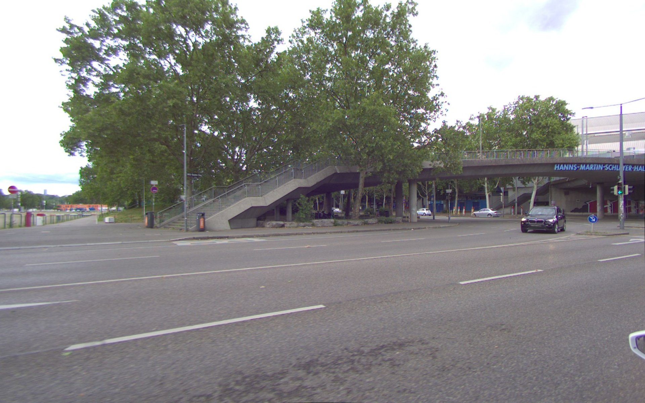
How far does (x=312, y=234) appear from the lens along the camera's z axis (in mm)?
17446

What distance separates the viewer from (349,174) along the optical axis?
30.8 m

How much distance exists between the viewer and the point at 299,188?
26.1 metres

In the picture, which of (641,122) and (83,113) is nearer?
(83,113)

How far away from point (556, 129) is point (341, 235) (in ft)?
186

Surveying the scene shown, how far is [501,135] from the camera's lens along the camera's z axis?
59480 millimetres

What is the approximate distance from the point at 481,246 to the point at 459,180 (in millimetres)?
63663

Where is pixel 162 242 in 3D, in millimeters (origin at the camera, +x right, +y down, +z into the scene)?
(-6442, 1482, 13084)

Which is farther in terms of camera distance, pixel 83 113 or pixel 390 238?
pixel 83 113

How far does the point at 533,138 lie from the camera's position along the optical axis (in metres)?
55.1

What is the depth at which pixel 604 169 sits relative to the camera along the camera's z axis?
37899 mm

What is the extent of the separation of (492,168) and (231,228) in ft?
91.2

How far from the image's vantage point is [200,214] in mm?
18777

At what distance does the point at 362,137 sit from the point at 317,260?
49.9 feet

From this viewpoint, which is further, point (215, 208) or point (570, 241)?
point (215, 208)

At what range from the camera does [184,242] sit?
1306 centimetres

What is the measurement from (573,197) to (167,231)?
68604 millimetres

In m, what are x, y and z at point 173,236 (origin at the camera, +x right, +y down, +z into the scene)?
(-7.14, 1.49, 15.64)

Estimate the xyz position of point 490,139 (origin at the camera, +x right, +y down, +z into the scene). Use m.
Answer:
(30.97, -11.57, 61.89)

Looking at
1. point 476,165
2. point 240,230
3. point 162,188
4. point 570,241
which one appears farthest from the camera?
point 162,188

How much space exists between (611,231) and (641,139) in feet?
231

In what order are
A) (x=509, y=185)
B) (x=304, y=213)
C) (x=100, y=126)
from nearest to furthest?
(x=100, y=126) → (x=304, y=213) → (x=509, y=185)

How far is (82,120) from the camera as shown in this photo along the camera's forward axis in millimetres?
18939
